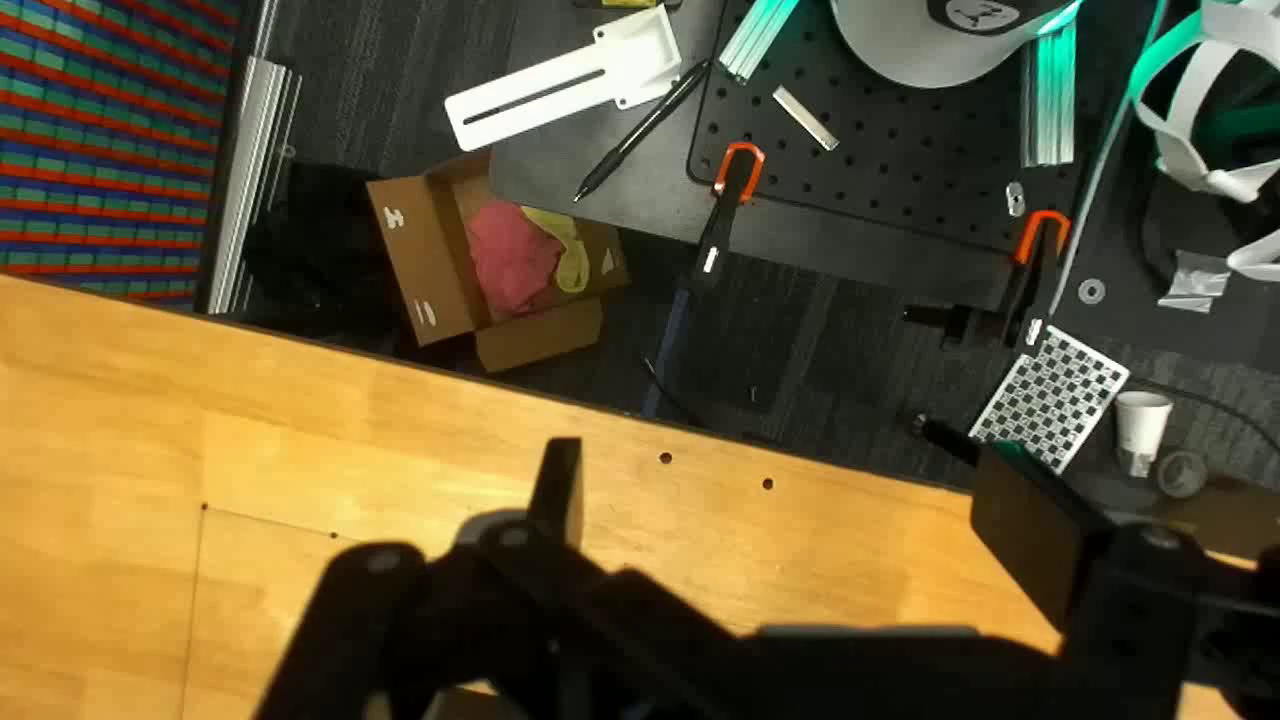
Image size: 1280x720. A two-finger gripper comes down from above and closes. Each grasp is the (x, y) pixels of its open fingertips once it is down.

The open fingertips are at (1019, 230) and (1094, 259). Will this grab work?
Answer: No

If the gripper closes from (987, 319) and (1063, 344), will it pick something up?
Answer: Yes

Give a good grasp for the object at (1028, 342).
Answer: [[1012, 295], [1059, 309]]

